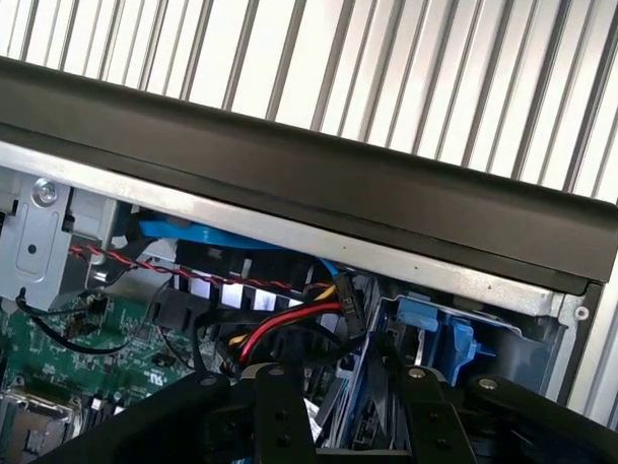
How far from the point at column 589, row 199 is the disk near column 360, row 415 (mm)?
130 millimeters
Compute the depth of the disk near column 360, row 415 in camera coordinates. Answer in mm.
178 millimeters
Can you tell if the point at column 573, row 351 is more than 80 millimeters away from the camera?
yes
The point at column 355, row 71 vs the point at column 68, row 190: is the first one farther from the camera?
yes
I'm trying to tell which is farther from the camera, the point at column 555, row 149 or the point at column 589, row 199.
the point at column 555, row 149
